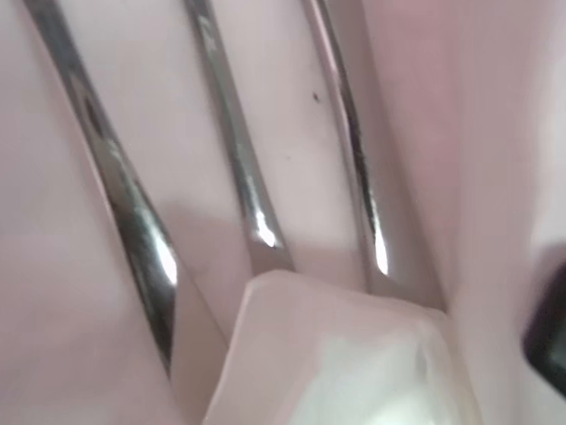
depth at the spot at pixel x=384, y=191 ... 11.3 centimeters
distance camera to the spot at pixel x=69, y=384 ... 10.0 centimeters
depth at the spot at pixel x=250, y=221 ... 10.4 centimeters
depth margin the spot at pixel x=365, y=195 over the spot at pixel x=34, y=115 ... 2.5 centimeters
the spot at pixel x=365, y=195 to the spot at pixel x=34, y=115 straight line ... 6.6 centimeters
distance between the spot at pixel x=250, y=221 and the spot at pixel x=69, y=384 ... 4.5 centimeters
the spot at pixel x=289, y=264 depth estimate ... 11.0 centimeters
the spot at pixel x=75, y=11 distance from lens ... 8.4 centimeters
